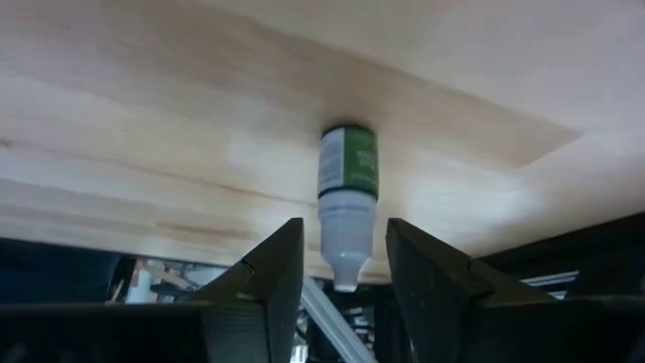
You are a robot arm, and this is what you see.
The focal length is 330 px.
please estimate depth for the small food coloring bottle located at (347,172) The camera is 0.095 m from the small food coloring bottle located at (347,172).
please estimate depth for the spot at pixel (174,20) The camera is 0.073 m from the spot at pixel (174,20).
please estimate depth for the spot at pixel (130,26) The camera is 0.075 m from the spot at pixel (130,26).
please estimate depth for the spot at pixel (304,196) The camera is 0.155 m from the spot at pixel (304,196).
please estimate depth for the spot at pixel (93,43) The camera is 0.081 m from the spot at pixel (93,43).
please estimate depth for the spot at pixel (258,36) The camera is 0.076 m from the spot at pixel (258,36).
